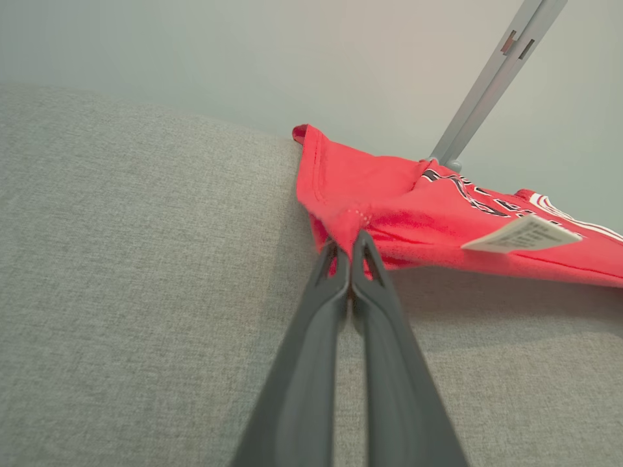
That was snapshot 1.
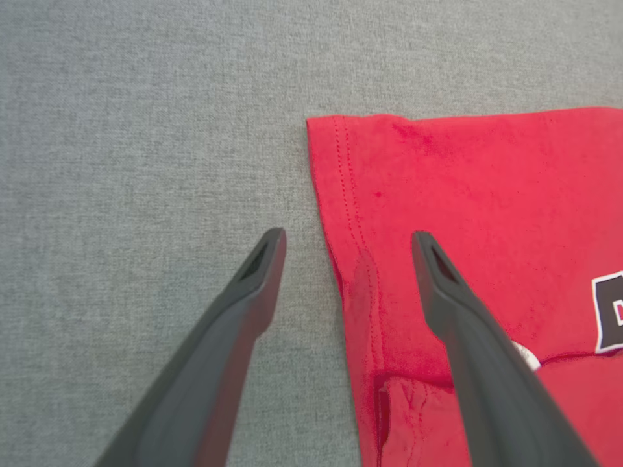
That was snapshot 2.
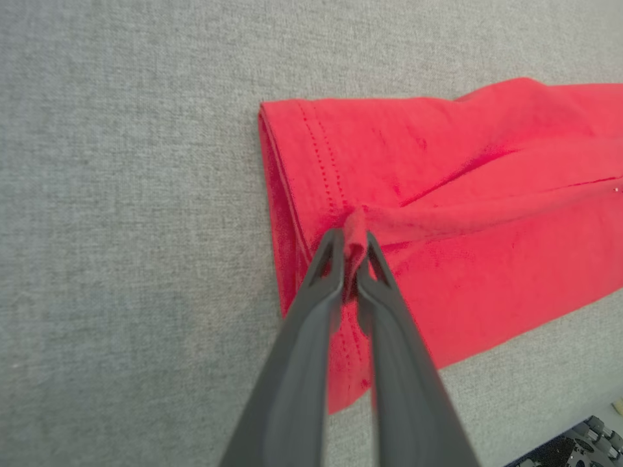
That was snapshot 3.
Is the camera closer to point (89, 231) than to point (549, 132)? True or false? true
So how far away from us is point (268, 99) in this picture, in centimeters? 13.2 centimetres
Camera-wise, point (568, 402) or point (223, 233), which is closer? point (223, 233)
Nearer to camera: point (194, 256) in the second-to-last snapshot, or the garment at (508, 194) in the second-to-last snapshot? point (194, 256) in the second-to-last snapshot
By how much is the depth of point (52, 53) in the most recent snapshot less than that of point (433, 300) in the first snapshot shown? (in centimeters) 10.2 centimetres
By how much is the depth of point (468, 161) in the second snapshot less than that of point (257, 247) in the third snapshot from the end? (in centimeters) 3.9 centimetres
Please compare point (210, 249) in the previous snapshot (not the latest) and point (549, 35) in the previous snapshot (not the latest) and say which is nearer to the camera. point (210, 249) in the previous snapshot (not the latest)
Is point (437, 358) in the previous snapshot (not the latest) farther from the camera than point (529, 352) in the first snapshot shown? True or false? false
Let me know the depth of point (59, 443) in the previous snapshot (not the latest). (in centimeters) 12.7 centimetres
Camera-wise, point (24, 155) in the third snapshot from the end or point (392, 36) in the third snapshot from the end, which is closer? point (24, 155) in the third snapshot from the end
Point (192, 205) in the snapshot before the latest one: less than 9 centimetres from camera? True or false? false
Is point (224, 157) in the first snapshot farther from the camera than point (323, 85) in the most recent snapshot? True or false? true
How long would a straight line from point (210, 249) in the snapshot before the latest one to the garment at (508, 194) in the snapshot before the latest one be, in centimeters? 15.8 centimetres
